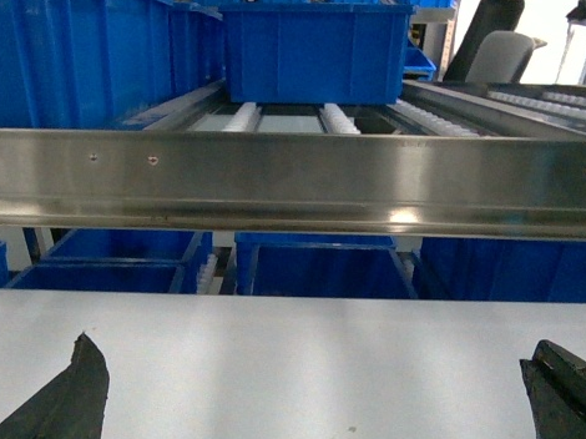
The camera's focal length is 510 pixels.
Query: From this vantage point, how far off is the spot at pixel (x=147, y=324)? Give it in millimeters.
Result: 508 mm.
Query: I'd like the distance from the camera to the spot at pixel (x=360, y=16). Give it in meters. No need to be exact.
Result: 0.91 m, roughly.
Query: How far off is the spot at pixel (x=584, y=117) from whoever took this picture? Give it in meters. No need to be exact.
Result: Somewhere near 0.93 m.
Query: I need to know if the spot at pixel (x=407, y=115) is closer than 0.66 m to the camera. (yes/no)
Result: no
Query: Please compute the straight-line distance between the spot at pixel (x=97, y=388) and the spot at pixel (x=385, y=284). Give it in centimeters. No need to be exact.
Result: That's roughly 116 cm.
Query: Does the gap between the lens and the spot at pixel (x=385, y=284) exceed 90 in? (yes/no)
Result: no
